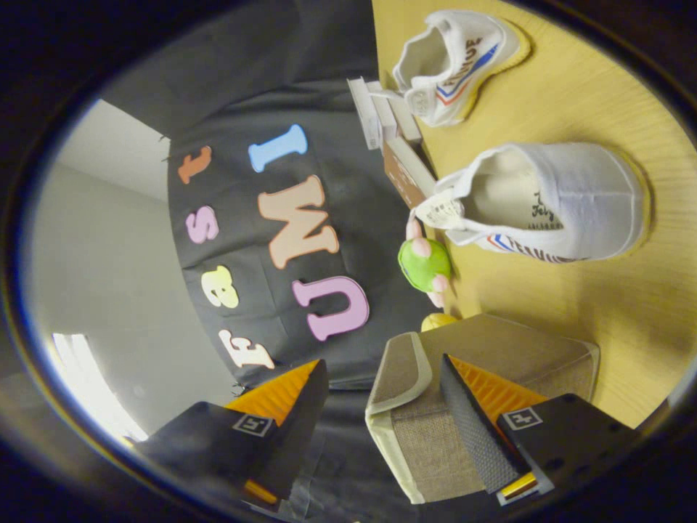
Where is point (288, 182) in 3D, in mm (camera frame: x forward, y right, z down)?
(983, -275, -397)

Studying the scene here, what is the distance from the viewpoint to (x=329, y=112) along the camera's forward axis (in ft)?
2.889

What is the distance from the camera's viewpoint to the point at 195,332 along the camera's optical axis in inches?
48.81

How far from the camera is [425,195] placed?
16.66 inches

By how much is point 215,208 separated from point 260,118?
57.1cm

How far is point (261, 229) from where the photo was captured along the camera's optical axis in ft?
3.402

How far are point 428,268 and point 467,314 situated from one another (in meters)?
0.140

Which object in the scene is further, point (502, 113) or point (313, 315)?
point (313, 315)

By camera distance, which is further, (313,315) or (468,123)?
(313,315)

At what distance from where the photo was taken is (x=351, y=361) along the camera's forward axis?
41.19 inches

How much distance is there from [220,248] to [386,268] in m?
0.831

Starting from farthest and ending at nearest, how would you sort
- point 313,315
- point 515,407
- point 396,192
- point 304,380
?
point 313,315, point 396,192, point 304,380, point 515,407

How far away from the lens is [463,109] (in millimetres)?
189

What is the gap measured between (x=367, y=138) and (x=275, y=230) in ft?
2.055

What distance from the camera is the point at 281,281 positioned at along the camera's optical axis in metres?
1.057

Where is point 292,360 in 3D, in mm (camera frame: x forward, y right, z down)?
(1112, -309, 577)

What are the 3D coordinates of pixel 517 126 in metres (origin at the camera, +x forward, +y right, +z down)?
(0.125, 0.129, -0.131)

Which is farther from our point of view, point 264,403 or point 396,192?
point 396,192

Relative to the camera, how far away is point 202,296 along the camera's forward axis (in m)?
1.172

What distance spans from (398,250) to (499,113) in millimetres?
830

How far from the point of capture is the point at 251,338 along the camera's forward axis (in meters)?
1.145

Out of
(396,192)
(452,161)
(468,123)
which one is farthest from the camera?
(396,192)

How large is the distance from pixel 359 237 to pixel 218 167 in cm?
87.1
